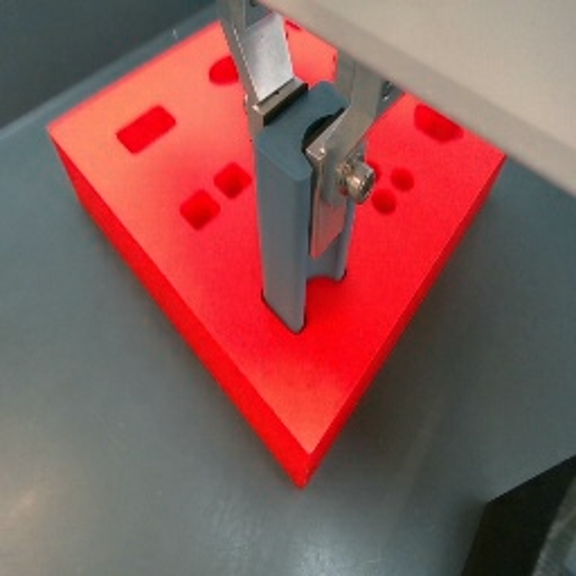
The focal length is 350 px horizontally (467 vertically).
Operator: The spot at pixel (565, 255) is how far from the spot at pixel (509, 313)? Use inches. Round it.
Robot: A string stretched from the spot at pixel (509, 313) to the spot at pixel (565, 255) would measure 3 inches.
Operator: how far away is the spot at pixel (385, 167) from the camera in this shot
Use inches. Round it.
Robot: In this image, the depth of the spot at pixel (385, 167) is roughly 8 inches.
Operator: Say the depth of the spot at pixel (509, 313). Use inches. Round it.
Robot: From the lens, the spot at pixel (509, 313) is about 9 inches away.
